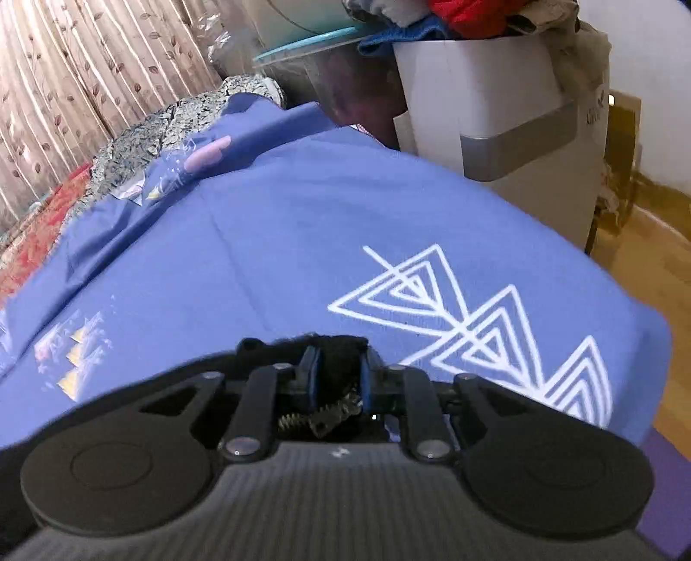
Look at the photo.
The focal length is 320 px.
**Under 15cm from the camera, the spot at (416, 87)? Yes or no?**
No.

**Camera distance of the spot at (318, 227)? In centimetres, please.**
About 30.4cm.

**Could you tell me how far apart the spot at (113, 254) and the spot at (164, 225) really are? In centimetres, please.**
About 12.4cm.

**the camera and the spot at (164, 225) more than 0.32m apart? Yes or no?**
Yes.

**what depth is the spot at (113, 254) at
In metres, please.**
About 0.459m.

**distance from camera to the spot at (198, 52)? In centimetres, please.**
About 97.4cm.

